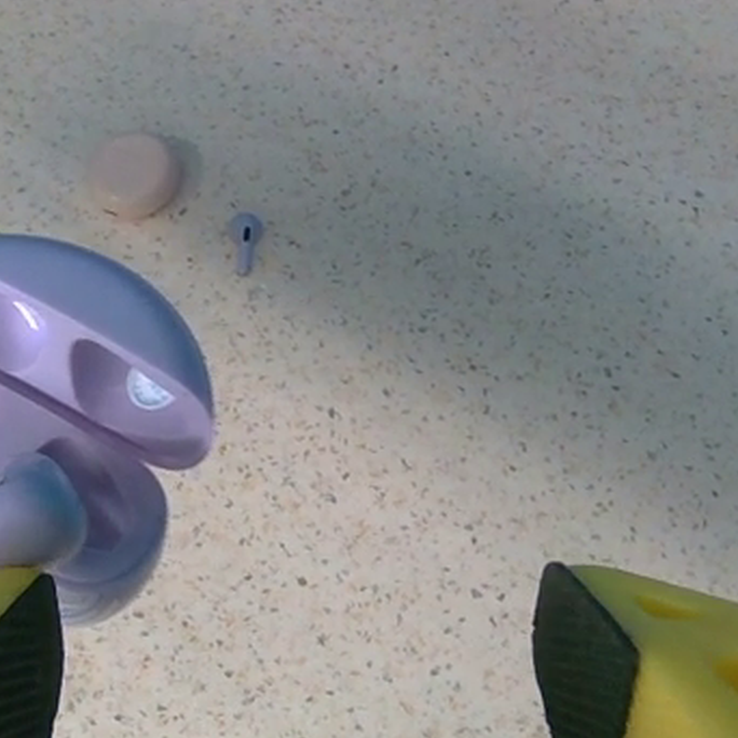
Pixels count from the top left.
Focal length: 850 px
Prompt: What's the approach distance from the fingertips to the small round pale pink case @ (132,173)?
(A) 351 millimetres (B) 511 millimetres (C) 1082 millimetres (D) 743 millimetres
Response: A

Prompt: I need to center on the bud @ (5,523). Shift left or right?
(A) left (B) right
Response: A

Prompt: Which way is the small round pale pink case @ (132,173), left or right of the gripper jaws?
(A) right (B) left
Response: B

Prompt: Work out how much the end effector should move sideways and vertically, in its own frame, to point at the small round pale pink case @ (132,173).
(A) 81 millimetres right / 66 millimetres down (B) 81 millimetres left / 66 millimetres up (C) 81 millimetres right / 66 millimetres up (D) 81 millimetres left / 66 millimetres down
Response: D

